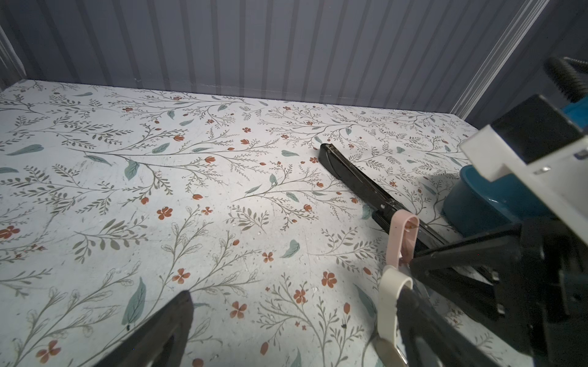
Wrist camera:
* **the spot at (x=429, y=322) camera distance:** 3 in
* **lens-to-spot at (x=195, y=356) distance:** 6 in
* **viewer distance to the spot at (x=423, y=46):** 23 in
